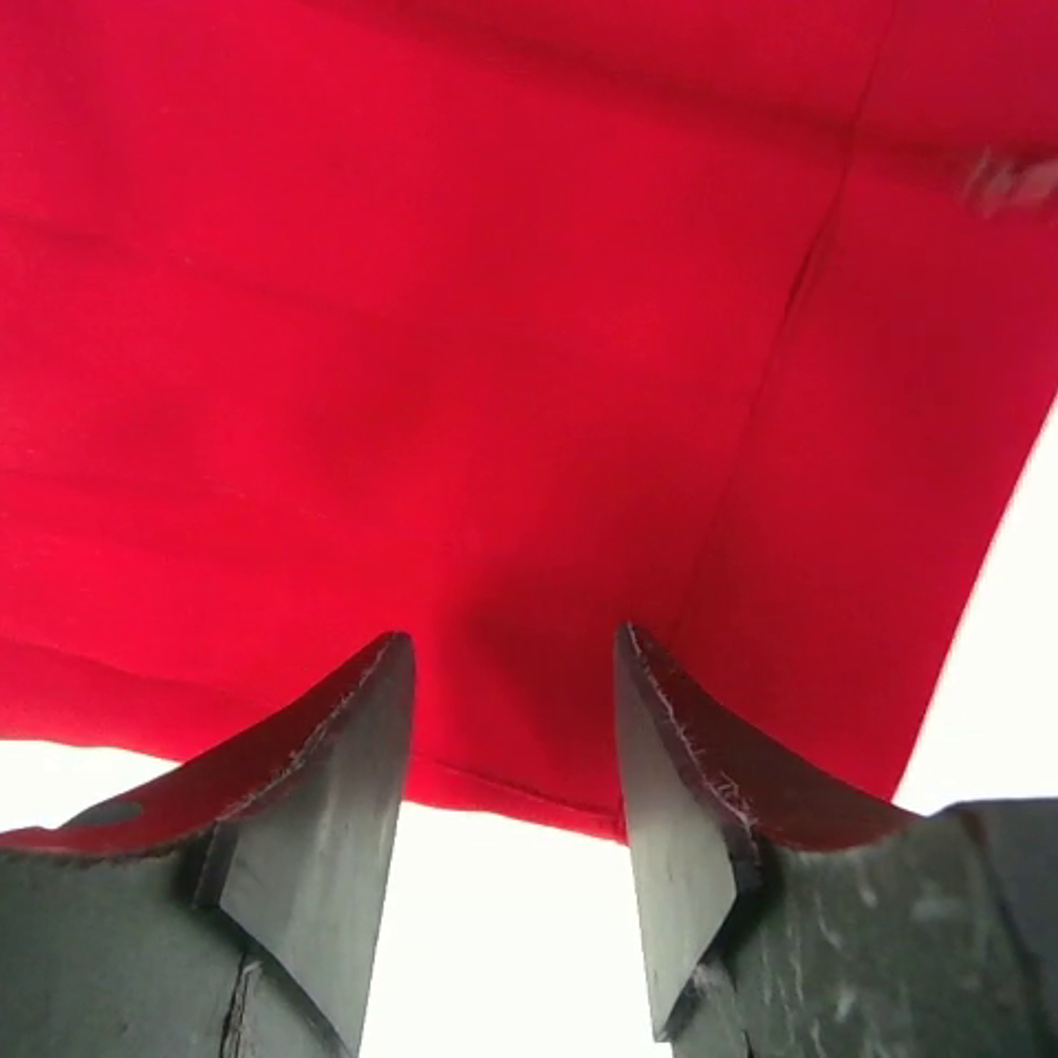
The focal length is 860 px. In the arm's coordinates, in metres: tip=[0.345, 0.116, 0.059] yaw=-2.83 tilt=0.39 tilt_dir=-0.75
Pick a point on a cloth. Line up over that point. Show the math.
Cloth: pixel (386, 331)
Spot straight below the gripper: (528, 610)
Offset right in the picture ≈ -0.027 m
Offset up in the picture ≈ 0.047 m
Picture right, in the arm's axes = (cos(yaw), sin(yaw)) = (cos(-2.83), sin(-2.83)) = (-0.952, -0.307)
Picture up, in the arm's axes = (-sin(yaw), cos(yaw)) = (0.307, -0.952)
Move = offset right × picture right + offset up × picture up = -0.027 × (-0.952, -0.307) + 0.047 × (0.307, -0.952) = (0.040, -0.036) m
Goal = tip + move = (0.345, 0.116) + (0.040, -0.036) = (0.385, 0.080) m
Distance to move = √(0.040² + (-0.036)²) = 0.054 m
Lined up before moving (within 0.02 m)? 0.054 ≥ 0.02, so no
